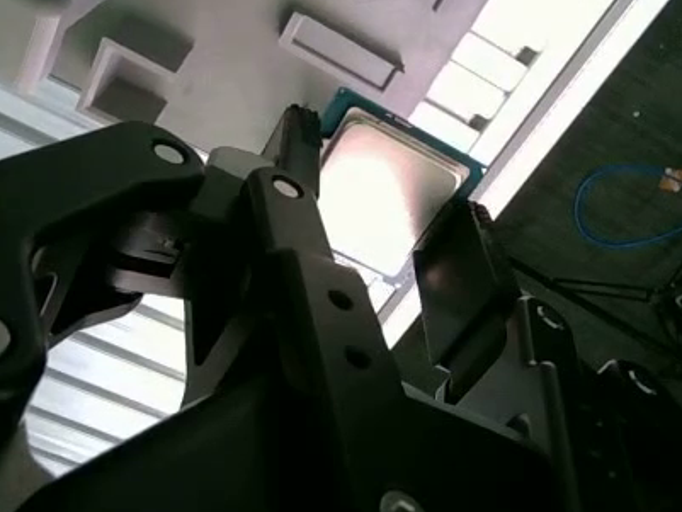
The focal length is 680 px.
Query: So how far away from us is the point at [602, 24] in this picture?
Result: 31.4 centimetres.
Query: Figure out the depth difference between the point at [125, 91] and the closer point at [349, 131]
Result: 17.2 centimetres.
Query: Find the depth of the point at [553, 385].
Result: 9.8 centimetres.
Query: Which has the larger distance to the camera, the point at [80, 264] or the point at [536, 194]?
Result: The point at [536, 194].
Query: How far off is the point at [125, 91] from the point at [536, 194]?
Result: 114.3 centimetres.
Query: What depth would a depth sensor at the camera report for the point at [82, 12]?
Result: 23.4 centimetres.
Query: How far off is the point at [80, 264] from the point at [553, 385]?
Result: 7.1 centimetres.
